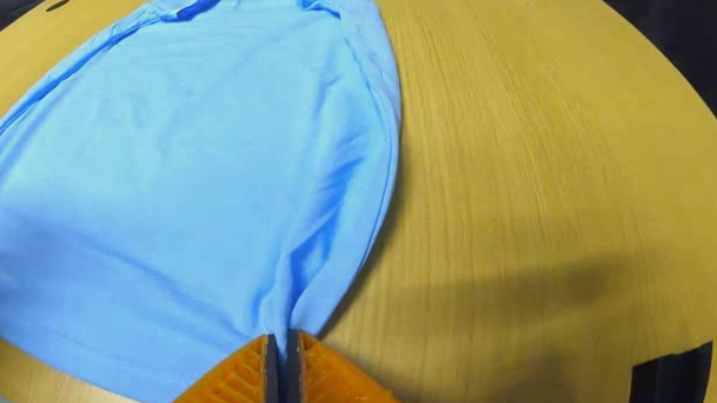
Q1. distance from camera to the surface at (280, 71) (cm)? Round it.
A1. approx. 27 centimetres

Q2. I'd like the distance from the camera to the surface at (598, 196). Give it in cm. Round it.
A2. approx. 21 centimetres

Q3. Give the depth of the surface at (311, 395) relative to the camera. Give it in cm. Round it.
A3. approx. 10 centimetres

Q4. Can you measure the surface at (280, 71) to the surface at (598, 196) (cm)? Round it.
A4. approx. 25 centimetres

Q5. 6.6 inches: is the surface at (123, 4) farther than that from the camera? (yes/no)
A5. yes

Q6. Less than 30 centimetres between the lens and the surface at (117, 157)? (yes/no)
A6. yes

